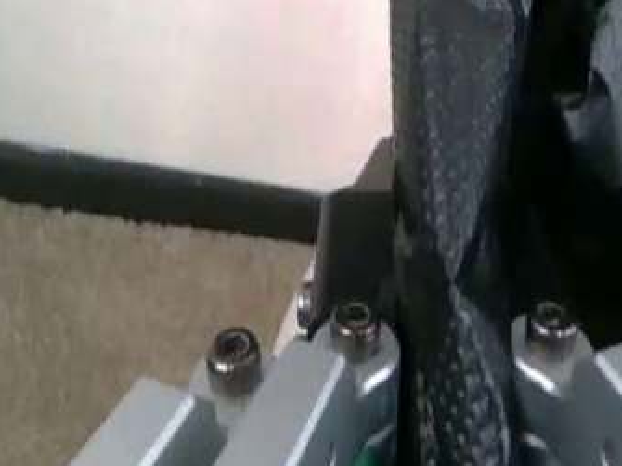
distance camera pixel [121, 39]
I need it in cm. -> 43.9 cm.
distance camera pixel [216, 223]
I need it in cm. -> 58.2 cm.
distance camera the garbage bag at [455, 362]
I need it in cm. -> 8.8 cm.
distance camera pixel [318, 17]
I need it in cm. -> 44.3 cm.
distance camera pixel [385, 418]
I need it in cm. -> 9.2 cm.
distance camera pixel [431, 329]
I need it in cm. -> 9.0 cm.
